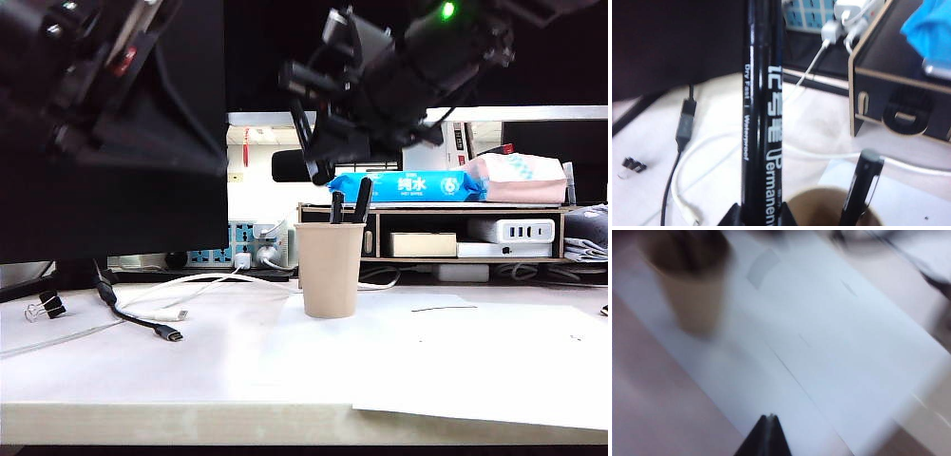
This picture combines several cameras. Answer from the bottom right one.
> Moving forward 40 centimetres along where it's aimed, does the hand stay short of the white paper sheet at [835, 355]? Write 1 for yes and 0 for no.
0
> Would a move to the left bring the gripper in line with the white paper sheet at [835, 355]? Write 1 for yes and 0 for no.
0
